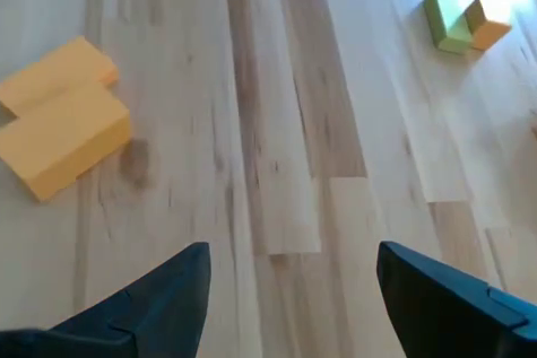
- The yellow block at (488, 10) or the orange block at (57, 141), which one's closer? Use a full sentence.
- Of the orange block at (57, 141) and the yellow block at (488, 10), nearest the camera position is the orange block.
